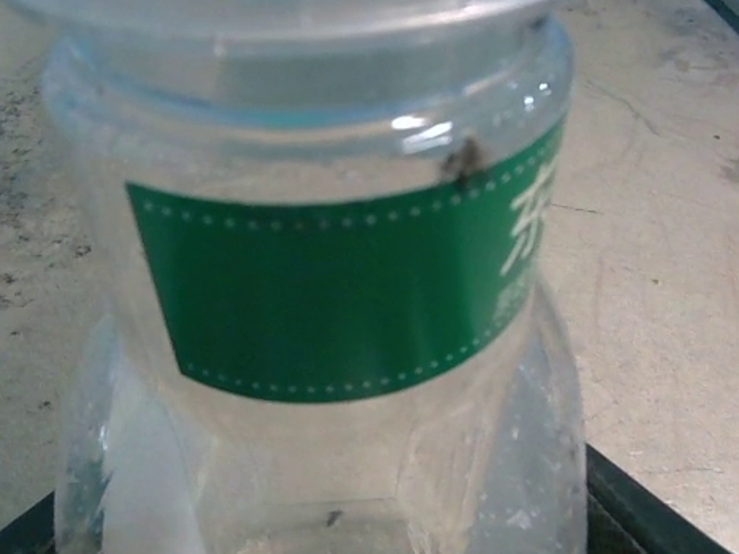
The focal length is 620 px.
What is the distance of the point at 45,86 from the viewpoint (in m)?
0.330

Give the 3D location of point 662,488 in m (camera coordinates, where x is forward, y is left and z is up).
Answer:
(0.167, -0.077, -0.055)

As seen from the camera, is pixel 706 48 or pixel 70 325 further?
pixel 706 48

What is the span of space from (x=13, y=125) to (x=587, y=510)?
33.7 centimetres

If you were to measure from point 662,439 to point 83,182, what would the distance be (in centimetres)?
23.8

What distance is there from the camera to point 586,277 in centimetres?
22.8

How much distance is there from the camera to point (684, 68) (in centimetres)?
36.3

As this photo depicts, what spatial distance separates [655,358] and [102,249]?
7.93 inches

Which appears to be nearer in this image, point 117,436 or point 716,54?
point 117,436

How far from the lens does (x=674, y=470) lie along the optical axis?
0.562ft

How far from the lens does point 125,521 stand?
8.2cm

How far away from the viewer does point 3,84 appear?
1.153ft

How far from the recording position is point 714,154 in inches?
11.54

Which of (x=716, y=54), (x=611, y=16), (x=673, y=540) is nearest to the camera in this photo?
(x=673, y=540)

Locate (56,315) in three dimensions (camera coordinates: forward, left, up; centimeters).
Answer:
(21.2, 11.0, -1.4)

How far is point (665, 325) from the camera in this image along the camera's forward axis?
211mm

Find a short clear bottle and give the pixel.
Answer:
(325,344)

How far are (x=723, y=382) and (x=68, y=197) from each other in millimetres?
259
